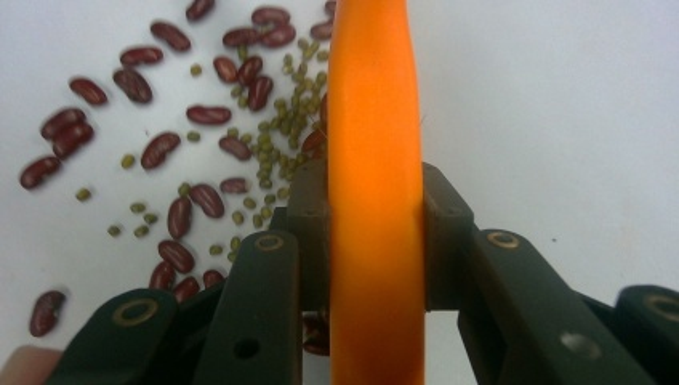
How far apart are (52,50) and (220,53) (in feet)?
0.212

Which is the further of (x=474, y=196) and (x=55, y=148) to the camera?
(x=474, y=196)

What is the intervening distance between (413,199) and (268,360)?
4.6 centimetres

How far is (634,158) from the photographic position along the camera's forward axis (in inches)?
7.44

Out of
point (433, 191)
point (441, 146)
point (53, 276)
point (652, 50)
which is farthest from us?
point (652, 50)

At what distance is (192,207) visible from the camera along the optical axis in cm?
14.1

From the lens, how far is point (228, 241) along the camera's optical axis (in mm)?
142

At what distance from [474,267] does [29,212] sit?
0.513 ft

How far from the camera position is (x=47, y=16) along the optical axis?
0.140m

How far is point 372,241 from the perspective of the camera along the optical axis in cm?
7.5

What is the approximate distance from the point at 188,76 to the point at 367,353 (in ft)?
0.432

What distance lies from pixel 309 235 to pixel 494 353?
0.137ft

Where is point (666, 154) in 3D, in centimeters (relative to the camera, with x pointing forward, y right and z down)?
(19.4, 18.4, -2.1)

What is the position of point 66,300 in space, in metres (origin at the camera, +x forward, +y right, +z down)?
(0.129, -0.102, 0.041)

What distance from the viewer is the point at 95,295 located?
0.131 metres

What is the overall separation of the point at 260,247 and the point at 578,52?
210 mm

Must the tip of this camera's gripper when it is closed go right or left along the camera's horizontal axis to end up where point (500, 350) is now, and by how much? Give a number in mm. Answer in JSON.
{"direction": "right", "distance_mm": 20}

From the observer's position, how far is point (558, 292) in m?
0.056

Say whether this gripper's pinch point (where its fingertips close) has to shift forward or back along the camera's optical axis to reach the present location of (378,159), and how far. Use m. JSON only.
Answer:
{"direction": "back", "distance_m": 0.037}

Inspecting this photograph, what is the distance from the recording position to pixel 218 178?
145mm

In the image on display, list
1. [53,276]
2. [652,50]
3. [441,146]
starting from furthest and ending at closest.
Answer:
[652,50] → [441,146] → [53,276]

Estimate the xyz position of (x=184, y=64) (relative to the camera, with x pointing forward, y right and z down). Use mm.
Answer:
(148, -66, -54)

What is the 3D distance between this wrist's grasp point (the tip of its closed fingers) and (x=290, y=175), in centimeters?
4.9

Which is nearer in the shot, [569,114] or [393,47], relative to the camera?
[393,47]

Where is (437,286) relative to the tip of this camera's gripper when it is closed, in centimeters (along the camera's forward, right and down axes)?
(-3.4, 1.3, 1.5)

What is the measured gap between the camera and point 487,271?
0.063 meters

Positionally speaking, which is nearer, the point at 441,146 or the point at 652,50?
the point at 441,146
